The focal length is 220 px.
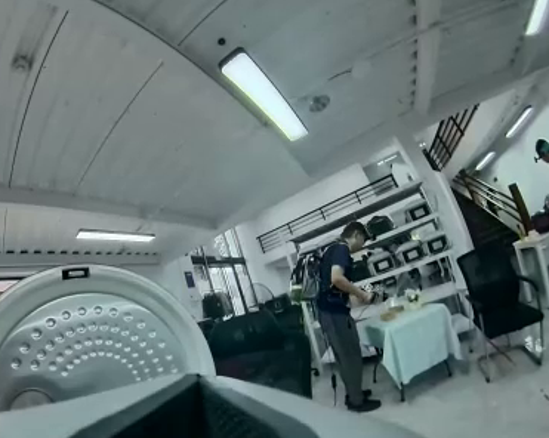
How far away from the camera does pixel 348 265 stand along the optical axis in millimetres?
1897

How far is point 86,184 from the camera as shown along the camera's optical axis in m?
1.925

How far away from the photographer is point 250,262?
5232 millimetres

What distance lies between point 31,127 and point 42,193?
35.59 inches

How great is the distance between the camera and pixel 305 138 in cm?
298.0

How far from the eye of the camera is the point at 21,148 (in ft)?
3.703

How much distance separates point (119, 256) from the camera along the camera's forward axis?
3.789m

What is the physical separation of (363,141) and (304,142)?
986 mm

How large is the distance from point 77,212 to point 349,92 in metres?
3.341

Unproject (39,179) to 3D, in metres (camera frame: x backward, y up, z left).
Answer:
(-1.476, 0.550, 2.251)

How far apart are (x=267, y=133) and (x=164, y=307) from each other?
2572 millimetres

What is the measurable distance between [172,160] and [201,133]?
46.2 centimetres

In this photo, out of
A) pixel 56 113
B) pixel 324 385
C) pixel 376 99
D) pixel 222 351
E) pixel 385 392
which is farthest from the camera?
pixel 376 99

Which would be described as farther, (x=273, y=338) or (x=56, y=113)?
(x=56, y=113)

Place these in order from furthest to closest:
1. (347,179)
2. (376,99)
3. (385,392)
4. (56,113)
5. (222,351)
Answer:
1. (347,179)
2. (376,99)
3. (385,392)
4. (56,113)
5. (222,351)

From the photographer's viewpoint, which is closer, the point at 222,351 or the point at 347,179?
the point at 222,351

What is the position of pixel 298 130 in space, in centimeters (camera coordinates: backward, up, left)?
(-218.7, 82.6, -24.3)

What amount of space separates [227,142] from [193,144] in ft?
1.253

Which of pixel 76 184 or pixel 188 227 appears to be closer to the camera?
pixel 76 184

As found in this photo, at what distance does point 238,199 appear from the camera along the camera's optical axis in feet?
12.337

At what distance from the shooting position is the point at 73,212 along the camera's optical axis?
192.2 centimetres

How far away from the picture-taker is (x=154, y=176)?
2401 millimetres

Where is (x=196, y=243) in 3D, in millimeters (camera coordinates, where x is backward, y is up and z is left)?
(-4166, -449, 1506)
